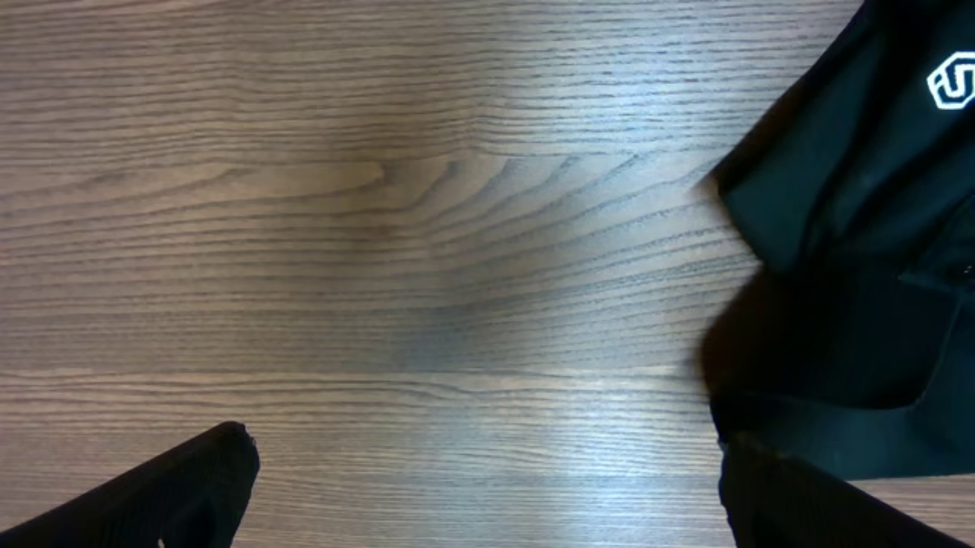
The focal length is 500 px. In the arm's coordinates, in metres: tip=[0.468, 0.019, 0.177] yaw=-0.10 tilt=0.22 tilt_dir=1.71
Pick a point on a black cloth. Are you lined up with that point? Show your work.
Black cloth: at (847, 198)
Where the gripper would land: (504, 257)
Error right in the image ≈ 0.170 m
Error up in the image ≈ 0.037 m
Image right, in the arm's axes = (cos(yaw), sin(yaw)) = (cos(-0.10), sin(-0.10)) = (0.995, -0.100)
Image up, in the arm's axes = (-sin(yaw), cos(yaw)) = (0.100, 0.995)
Move = error right × image right + error up × image up = 0.170 × (0.995, -0.100) + 0.037 × (0.100, 0.995) = (0.173, 0.020) m
Target = tip + move = (0.468, 0.019) + (0.173, 0.020) = (0.641, 0.039) m
Distance to move = √(0.173² + 0.020²) = 0.174 m
Lined up (within 0.02 m)? 0.174 ≥ 0.02, so no
